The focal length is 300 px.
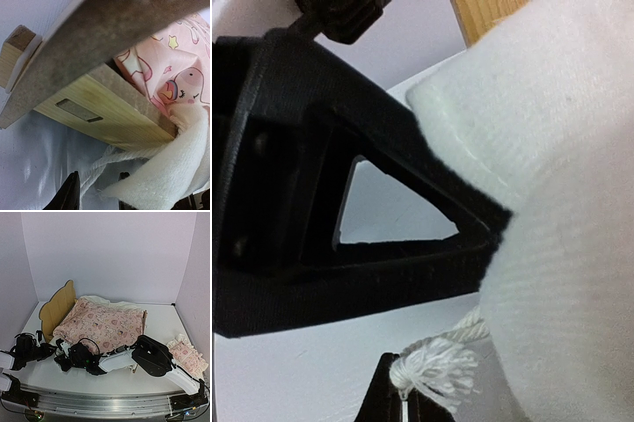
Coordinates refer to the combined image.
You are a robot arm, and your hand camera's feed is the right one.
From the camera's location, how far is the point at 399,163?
66 millimetres

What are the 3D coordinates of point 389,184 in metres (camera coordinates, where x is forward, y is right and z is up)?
(0.222, -0.025, 0.020)

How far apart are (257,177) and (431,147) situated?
3.8 cm

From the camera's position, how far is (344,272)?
0.06 m

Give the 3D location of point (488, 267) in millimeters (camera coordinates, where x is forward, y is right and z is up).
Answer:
(74, 16, -14)

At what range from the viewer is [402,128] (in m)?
0.07

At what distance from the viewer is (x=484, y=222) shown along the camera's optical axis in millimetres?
73

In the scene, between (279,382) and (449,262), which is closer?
(449,262)

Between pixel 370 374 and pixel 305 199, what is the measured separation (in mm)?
107

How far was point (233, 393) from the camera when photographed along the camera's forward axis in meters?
0.14

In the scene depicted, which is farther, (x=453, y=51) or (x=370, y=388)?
(x=453, y=51)

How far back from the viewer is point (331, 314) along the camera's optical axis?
0.06 metres

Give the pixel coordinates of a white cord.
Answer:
[438, 365]

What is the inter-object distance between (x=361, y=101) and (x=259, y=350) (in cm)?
17.7

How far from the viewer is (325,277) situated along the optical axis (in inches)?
2.38

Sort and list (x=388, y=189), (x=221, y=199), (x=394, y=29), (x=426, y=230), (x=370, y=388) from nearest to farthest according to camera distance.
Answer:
(x=221, y=199), (x=370, y=388), (x=426, y=230), (x=388, y=189), (x=394, y=29)

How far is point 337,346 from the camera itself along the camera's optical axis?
0.15 meters

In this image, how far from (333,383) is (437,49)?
38.1cm
